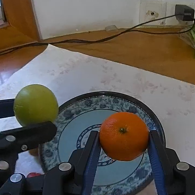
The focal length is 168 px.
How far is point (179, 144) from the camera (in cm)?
22.5
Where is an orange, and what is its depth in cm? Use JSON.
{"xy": [124, 136], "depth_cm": 10.2}
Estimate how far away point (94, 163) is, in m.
0.091
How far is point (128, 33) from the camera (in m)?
0.491
